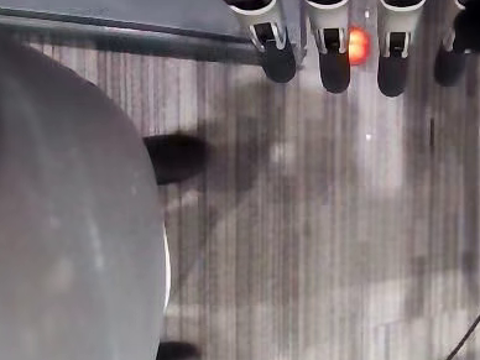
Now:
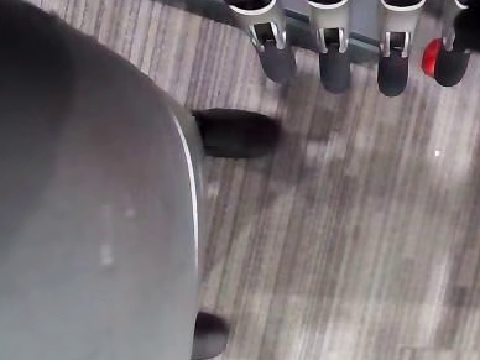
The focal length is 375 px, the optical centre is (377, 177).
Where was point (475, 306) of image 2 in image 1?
[436, 271]
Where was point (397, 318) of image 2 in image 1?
[365, 300]
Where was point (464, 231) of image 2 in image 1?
[411, 205]
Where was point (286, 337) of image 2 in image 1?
[260, 345]
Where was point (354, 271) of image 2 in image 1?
[313, 266]
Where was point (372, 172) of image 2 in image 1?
[310, 168]
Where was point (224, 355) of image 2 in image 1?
out of view
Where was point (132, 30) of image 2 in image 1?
hidden
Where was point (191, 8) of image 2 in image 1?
[81, 42]
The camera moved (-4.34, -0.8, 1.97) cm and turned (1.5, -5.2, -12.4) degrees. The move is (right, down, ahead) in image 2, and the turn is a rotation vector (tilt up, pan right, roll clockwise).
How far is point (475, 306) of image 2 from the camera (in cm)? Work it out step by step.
In image 1: (436, 271)
Lens distortion: small
Corrected for the turn = (436, 271) rotated by (-1.5, 5.2, 12.4) degrees = (448, 298)
Parallax in x = 448 - 475 = -27 px
Pixels from centre = 448 - 377 = 71 px
Depth = (focal length · move right - pixels from centre · move ahead) / parallax = (375 · (-4.34) - 71 · 1.97) / (-27) = (-1627.5 - 139.87) / (-27) = -1767.37 / (-27) = 65.5 cm
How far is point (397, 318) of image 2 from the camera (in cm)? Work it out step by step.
In image 1: (365, 300)
Lens distortion: small
Corrected for the turn = (365, 300) rotated by (-1.5, 5.2, 12.4) degrees = (371, 309)
Parallax in x = 371 - 397 = -26 px
Pixels from centre = 371 - 377 = -6 px
Depth = (focal length · move right - pixels from centre · move ahead) / parallax = (375 · (-4.34) - (-6) · 1.97) / (-26) = (-1627.5 - (-11.82)) / (-26) = -1615.68 / (-26) = 62.1 cm
